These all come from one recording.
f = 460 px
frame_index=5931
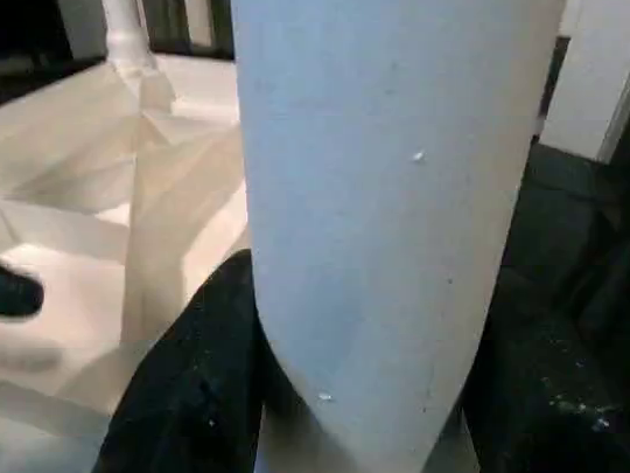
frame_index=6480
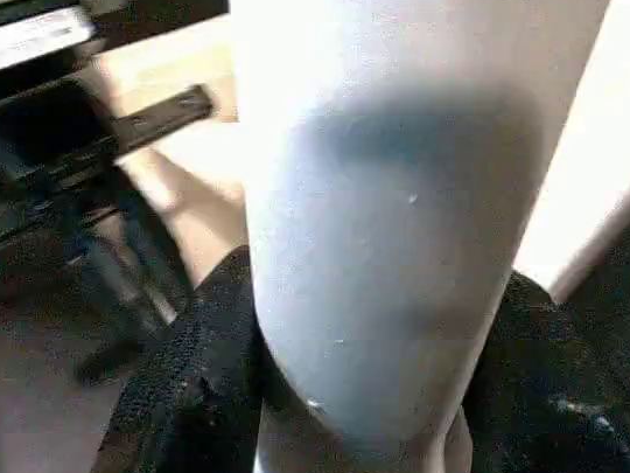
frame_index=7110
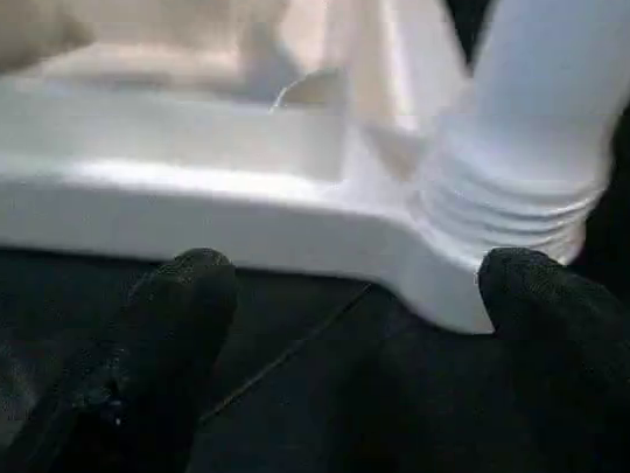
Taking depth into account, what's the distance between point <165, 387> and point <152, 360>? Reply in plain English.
Straight-line distance, point <165, 387> to point <152, 360>: 0.5 cm.
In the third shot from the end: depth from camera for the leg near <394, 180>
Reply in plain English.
From where the picture was taken, the leg near <394, 180> is about 5.6 cm away.
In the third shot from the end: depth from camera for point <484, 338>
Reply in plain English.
The range from the camera to point <484, 338> is 7.9 cm.
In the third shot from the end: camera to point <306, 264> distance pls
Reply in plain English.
The z-distance from the camera to point <306, 264> is 6.5 cm.
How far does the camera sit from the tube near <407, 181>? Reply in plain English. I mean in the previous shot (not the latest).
In camera coordinates, the tube near <407, 181> has a depth of 5.3 cm.
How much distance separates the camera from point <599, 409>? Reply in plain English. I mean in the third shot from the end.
Along the camera's viewing axis, point <599, 409> is 5.9 cm out.
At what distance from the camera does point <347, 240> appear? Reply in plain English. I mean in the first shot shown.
Point <347, 240> appears at a camera distance of 6.0 cm.
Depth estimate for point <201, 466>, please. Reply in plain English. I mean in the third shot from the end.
Measured from the camera, point <201, 466> is 6.4 cm away.
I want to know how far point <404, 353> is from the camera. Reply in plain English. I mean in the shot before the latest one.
Relative to the camera, point <404, 353> sits at a depth of 6.6 cm.
